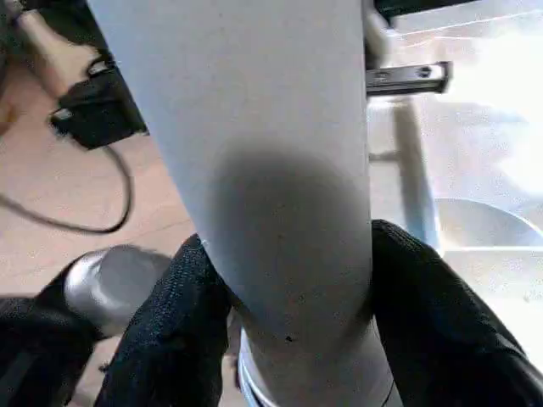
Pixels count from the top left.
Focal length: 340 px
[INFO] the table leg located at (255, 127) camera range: 5.6 centimetres
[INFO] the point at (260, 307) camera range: 8.3 centimetres
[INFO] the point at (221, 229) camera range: 7.1 centimetres
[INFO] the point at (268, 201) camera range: 6.4 centimetres
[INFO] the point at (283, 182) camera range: 6.2 centimetres
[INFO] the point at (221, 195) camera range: 6.5 centimetres
